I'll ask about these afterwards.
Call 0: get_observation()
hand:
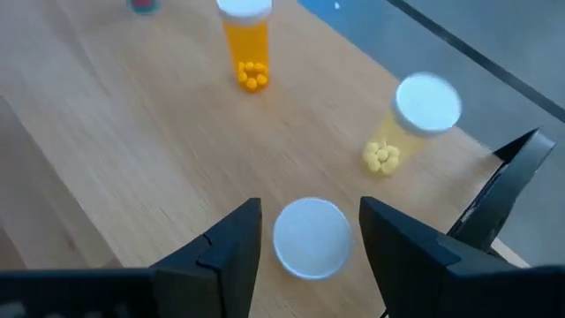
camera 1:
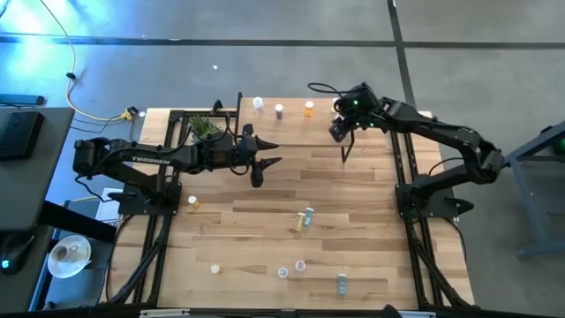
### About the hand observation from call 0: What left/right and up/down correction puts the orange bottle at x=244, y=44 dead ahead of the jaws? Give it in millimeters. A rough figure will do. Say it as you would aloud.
Left: thirty-three millimetres; up: sixty millimetres.

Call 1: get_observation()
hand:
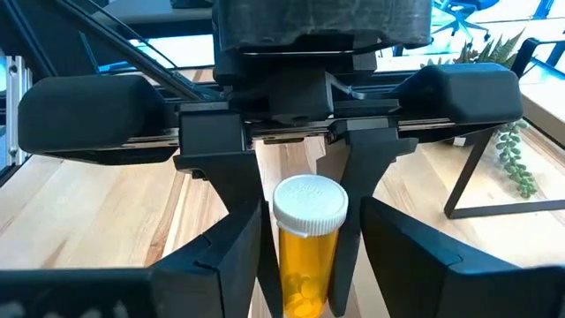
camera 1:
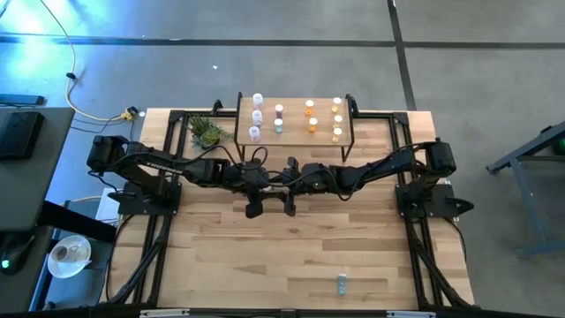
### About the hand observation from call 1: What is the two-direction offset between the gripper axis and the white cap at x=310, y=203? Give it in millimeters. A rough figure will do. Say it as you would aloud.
Left: three millimetres; up: eight millimetres.

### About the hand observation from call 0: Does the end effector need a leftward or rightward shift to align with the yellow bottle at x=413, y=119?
Right.

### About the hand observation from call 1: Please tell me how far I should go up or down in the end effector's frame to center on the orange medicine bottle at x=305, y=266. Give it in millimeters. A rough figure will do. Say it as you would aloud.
Down: sixteen millimetres.

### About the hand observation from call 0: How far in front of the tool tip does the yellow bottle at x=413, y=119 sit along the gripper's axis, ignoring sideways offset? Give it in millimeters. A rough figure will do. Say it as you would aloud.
Fourteen millimetres.

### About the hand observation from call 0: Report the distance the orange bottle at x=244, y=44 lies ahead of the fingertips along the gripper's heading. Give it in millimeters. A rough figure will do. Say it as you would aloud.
Sixty-six millimetres.

